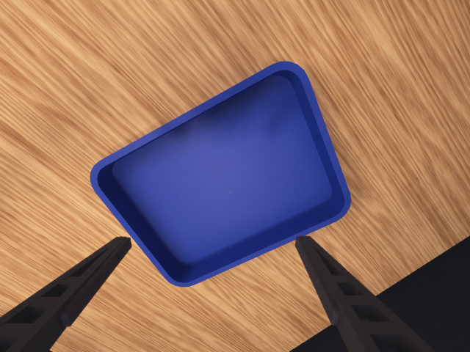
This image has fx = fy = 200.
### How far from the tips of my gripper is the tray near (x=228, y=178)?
5.2 in.

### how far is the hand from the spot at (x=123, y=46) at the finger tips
7.9 in.

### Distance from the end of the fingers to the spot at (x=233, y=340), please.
12.2 in.

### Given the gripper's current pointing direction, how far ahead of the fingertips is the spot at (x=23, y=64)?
5.0 in.

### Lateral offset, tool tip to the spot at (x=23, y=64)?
7.4 in to the left.

